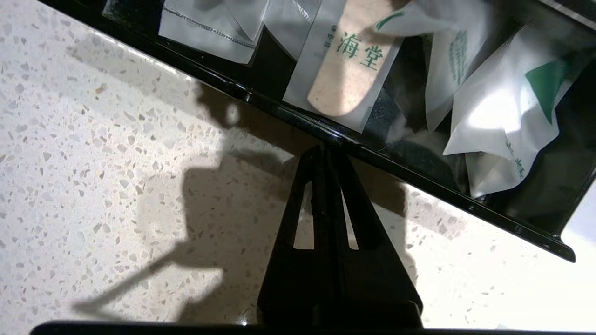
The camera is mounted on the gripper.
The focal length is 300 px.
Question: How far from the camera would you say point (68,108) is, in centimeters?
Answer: 15.7 cm

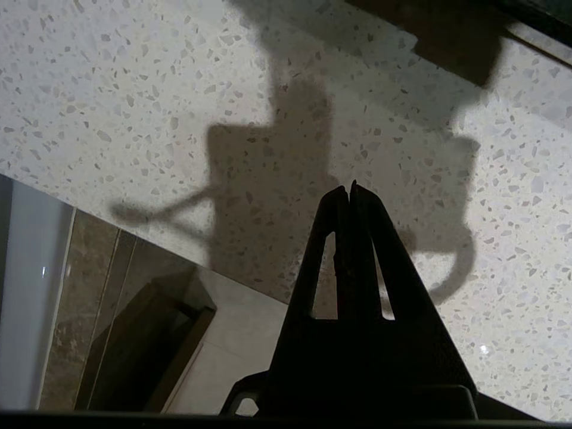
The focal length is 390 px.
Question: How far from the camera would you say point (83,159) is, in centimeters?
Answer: 19.9 cm

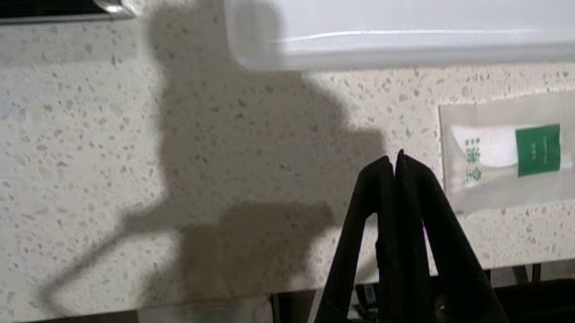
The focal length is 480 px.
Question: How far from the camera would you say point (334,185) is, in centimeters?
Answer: 27.8 cm

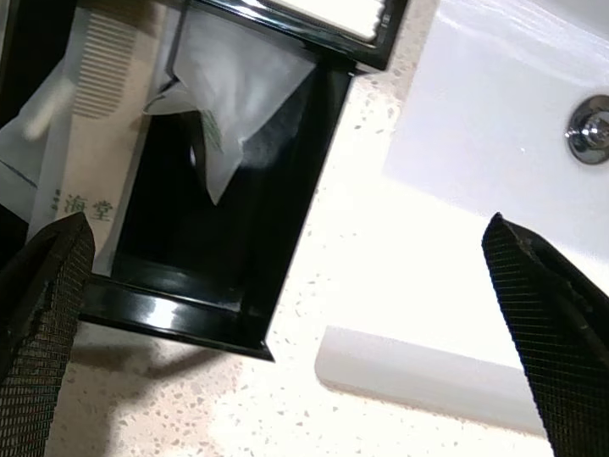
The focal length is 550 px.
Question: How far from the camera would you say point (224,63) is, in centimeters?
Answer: 22.1 cm

